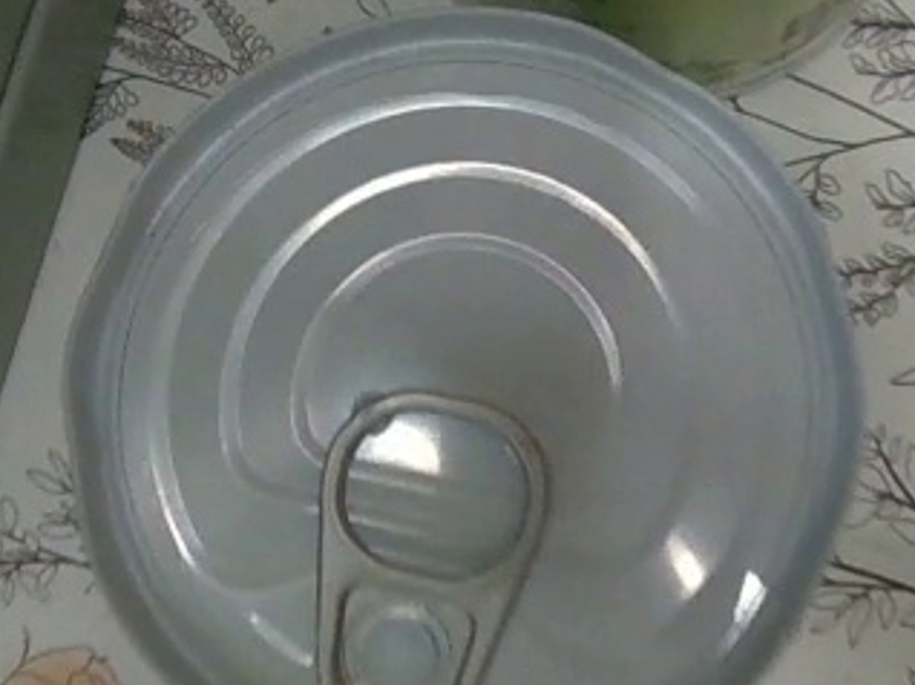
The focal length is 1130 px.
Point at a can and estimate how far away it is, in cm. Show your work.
Position in the image: (467, 395)
Edge pixels: (79, 467), (850, 353)
Size in the image = sqrt((850 - 79)^2 + (467 - 353)^2) = 779 px
Real size ≈ 7.3 cm
Depth = focal length * real size / size in the image = 1130 * 7.3 / 779 = 10.6 cm
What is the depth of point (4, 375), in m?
0.171
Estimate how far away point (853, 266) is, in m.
0.164
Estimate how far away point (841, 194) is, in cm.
16.6
